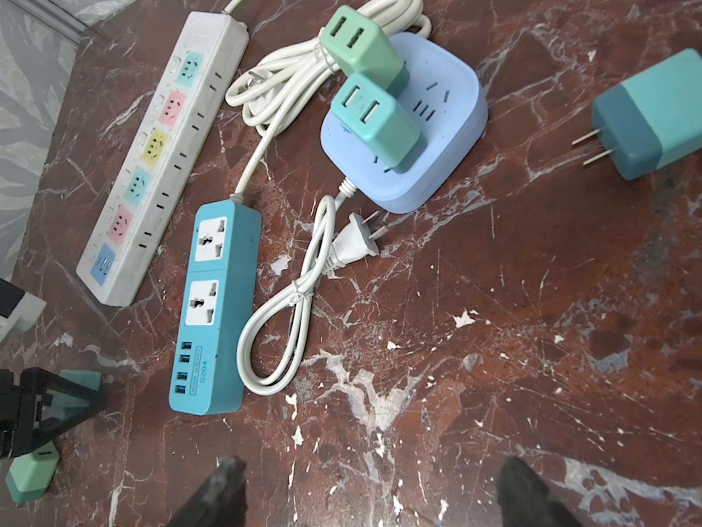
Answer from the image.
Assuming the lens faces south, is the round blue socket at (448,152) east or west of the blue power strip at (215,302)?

west

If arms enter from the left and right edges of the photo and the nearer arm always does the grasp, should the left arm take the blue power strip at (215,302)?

yes

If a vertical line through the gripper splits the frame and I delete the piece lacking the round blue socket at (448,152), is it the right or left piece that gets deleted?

left

